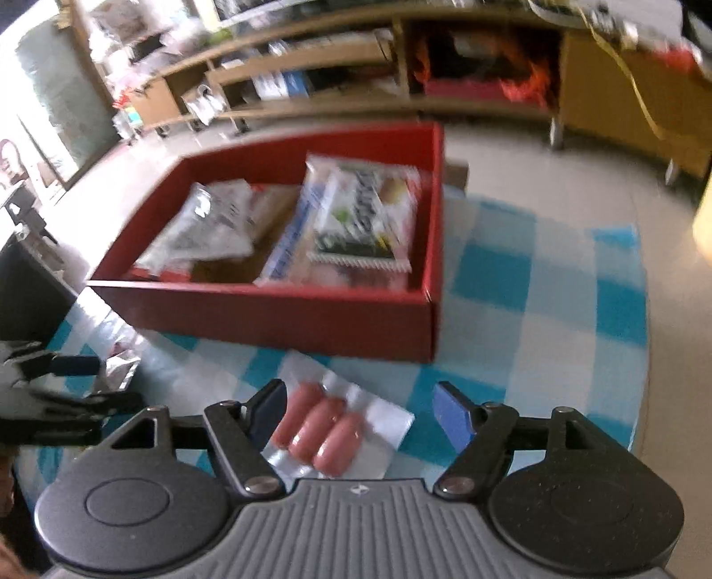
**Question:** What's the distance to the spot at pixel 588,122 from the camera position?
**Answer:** approx. 54.3 cm

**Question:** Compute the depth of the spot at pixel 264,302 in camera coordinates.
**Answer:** approx. 17.5 cm

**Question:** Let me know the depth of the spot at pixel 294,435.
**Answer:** approx. 18.2 cm

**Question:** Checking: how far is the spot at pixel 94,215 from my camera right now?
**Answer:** approx. 119.1 cm

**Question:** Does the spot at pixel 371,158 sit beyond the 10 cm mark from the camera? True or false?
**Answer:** true

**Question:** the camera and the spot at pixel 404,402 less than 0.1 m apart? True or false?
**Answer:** false

